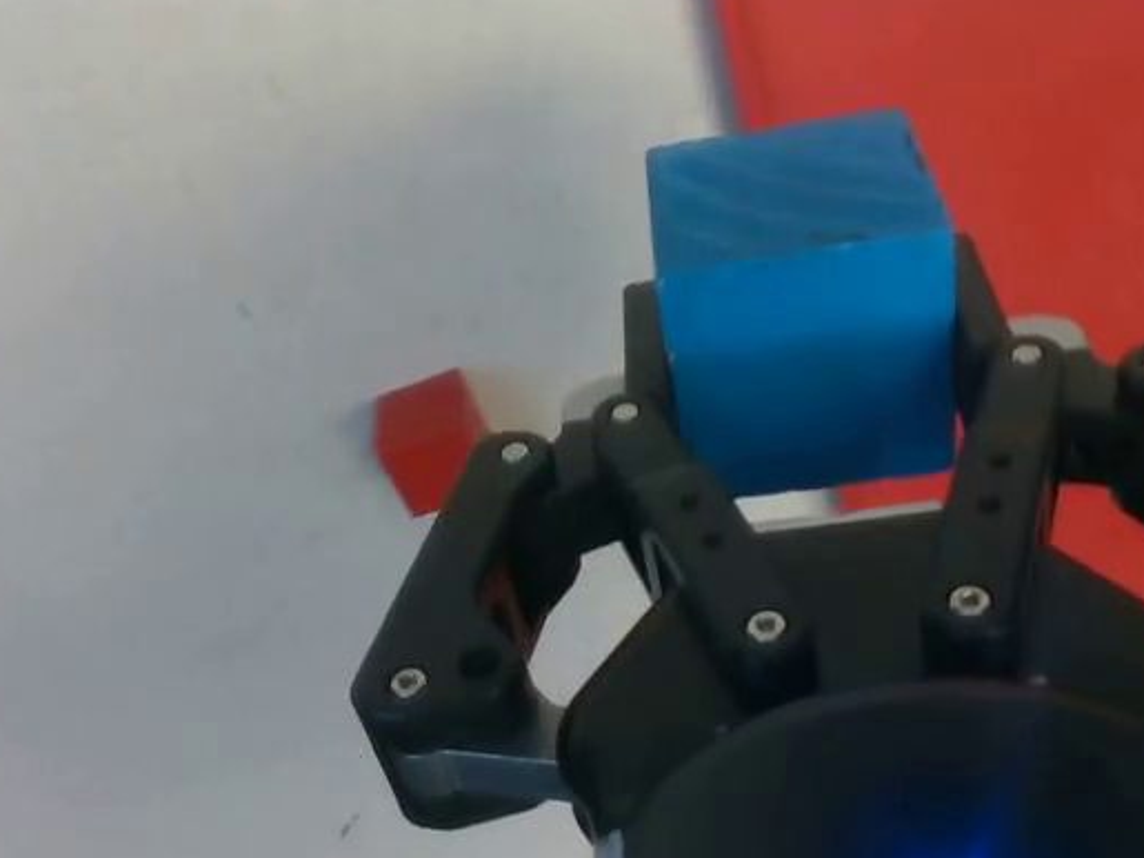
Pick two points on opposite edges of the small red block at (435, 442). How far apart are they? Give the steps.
Real size ≈ 3.3 cm
Opposite edges: (380, 463), (482, 425)
Size in pixels = sqrt((482 - 380)^2 + (463 - 425)^2) = 109 px
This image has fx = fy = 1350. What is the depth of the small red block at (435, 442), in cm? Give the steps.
Distance = focal length * real size / size in pixels = 1350 * 3.3 / 109 = 40.9 cm
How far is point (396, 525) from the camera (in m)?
0.461
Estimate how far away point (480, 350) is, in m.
0.421
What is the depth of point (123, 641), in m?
0.477
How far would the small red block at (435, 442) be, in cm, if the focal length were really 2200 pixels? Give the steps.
Distance = focal length * real size / size in pixels = 2200 * 3.3 / 109 = 66.6 cm
